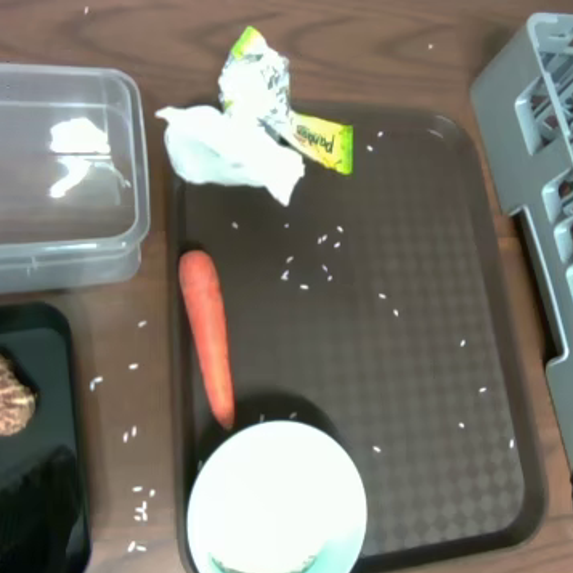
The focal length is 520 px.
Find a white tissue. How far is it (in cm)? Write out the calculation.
Pixel: (222, 150)
Opposite edges: (164, 136), (304, 169)
Size in the image = √((304 - 164)² + (169 - 136)²) = 144 px
Real size ≈ 12.2 cm
Depth = focal length · real size / size in the image = 520 · 12.2 / 144 = 44.1 cm
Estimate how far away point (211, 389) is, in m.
0.384
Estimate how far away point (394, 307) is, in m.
0.461
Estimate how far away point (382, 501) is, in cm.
40.5
